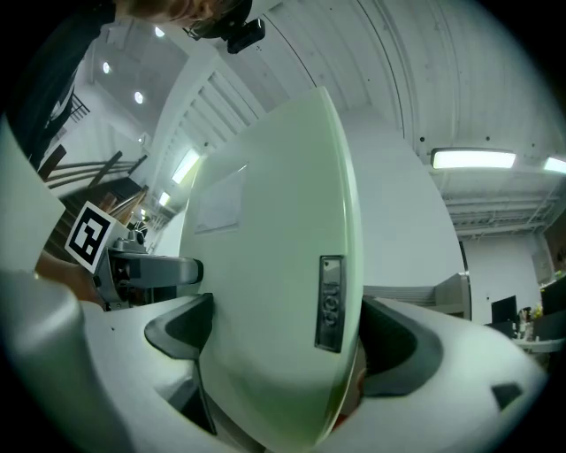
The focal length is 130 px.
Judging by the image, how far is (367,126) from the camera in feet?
2.405

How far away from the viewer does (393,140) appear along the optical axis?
1.754 feet

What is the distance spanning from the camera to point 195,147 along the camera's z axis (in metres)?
1.535

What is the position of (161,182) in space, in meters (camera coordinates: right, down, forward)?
(-3.463, -1.244, 2.932)

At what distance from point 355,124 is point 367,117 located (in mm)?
153

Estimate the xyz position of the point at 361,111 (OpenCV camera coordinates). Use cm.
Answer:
(75.4, -111.2, 94.0)

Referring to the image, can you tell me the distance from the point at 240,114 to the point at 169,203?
13.876 ft

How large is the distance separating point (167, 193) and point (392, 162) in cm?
461.0

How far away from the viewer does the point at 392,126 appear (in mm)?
603

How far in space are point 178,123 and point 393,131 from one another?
9.053ft

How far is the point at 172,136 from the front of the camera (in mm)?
1726

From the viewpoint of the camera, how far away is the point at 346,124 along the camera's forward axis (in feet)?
2.997

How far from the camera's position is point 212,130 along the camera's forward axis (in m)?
1.620

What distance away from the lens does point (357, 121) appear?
84.8 cm

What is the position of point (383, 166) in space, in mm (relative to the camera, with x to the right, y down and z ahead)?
(448, -266, 486)

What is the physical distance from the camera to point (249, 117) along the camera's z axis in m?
1.411
